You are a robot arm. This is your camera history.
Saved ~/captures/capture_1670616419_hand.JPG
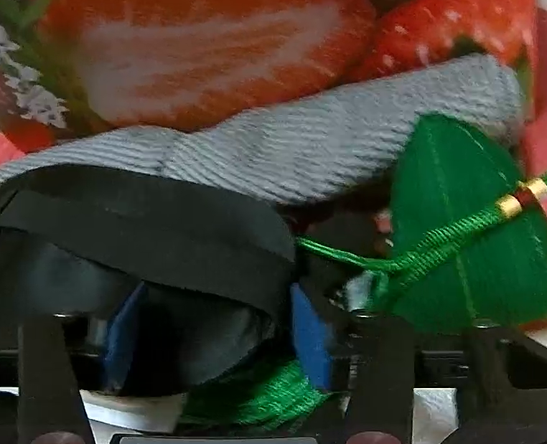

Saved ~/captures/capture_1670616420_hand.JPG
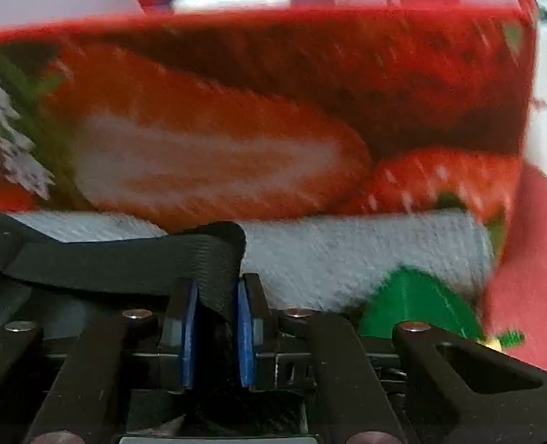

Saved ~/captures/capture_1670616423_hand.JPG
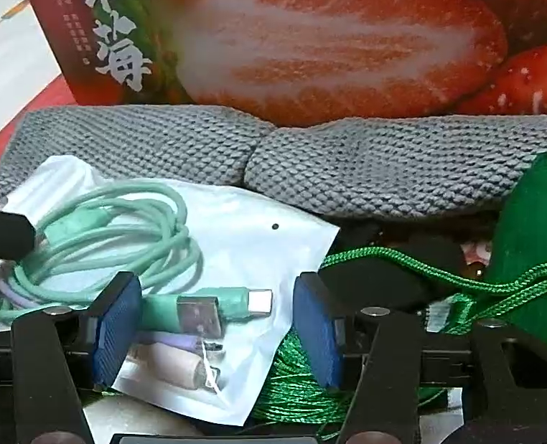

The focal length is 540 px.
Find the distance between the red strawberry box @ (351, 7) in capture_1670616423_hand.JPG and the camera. 19.0 centimeters.
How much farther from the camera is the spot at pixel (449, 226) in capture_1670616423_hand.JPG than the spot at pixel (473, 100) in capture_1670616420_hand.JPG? 2.7 centimeters.
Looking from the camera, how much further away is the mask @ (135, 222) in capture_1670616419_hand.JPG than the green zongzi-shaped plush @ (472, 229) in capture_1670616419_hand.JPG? 3.7 centimeters.
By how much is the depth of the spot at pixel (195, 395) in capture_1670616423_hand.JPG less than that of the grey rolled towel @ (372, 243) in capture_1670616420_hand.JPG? 4.8 centimeters.
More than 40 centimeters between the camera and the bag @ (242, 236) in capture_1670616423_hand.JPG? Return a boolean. False
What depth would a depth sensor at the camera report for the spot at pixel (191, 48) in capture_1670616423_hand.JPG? 23.9 centimeters.
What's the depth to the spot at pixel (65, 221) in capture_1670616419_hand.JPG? 18.6 centimeters.
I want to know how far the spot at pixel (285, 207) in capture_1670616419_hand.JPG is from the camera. 20.5 centimeters.
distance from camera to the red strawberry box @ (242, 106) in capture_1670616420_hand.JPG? 20.0 centimeters.
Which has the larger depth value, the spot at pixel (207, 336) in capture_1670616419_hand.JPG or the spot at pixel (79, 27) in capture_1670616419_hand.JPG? The spot at pixel (79, 27) in capture_1670616419_hand.JPG.
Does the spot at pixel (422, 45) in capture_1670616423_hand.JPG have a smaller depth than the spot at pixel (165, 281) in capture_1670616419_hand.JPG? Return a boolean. False
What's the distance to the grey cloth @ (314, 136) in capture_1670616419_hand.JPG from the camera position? 20.2 centimeters.
